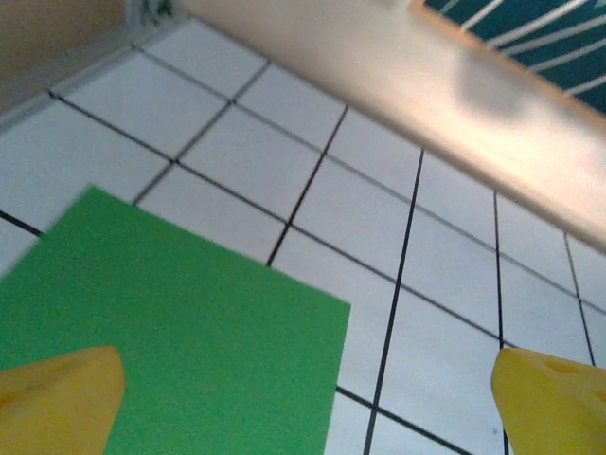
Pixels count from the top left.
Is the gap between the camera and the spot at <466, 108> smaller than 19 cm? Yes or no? No.
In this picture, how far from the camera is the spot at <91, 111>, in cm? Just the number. 28.4
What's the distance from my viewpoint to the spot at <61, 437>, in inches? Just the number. 2.8
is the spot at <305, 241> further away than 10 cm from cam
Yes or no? Yes.
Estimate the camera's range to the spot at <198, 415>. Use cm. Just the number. 19.4
